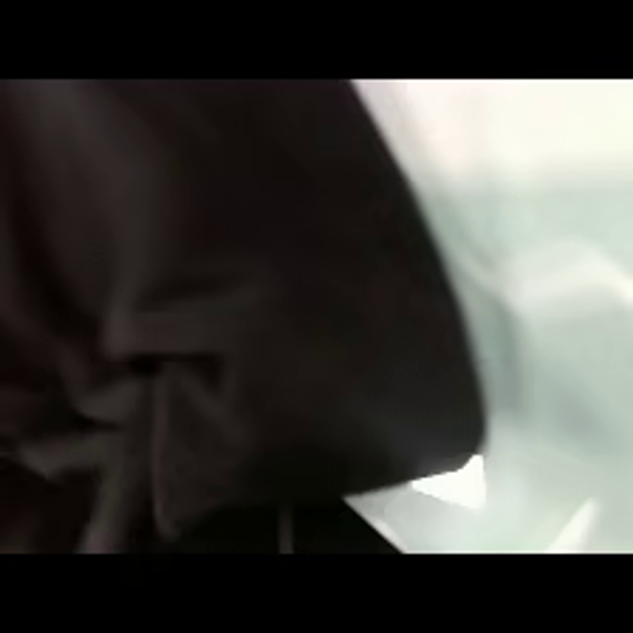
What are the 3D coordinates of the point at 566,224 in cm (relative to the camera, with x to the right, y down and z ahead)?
(5.4, -2.4, 12.1)

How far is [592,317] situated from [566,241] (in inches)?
0.62

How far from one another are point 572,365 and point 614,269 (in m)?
0.023

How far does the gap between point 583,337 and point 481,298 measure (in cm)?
2.3

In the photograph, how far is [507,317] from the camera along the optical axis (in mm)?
139

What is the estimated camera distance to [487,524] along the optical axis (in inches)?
6.54

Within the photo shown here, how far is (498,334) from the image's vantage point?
143mm

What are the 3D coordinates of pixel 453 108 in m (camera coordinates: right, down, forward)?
(0.035, -0.048, 0.128)

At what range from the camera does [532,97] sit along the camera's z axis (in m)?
0.117

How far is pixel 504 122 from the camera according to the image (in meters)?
0.122

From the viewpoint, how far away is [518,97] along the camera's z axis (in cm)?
11.9

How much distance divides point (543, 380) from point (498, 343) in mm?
12

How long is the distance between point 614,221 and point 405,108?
0.048m

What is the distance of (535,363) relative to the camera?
0.139 m

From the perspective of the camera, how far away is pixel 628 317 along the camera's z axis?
0.120 m

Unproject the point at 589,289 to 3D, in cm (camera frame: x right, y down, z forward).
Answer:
(6.0, -1.2, 12.4)

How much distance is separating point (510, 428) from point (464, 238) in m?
0.046

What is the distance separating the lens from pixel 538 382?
140mm
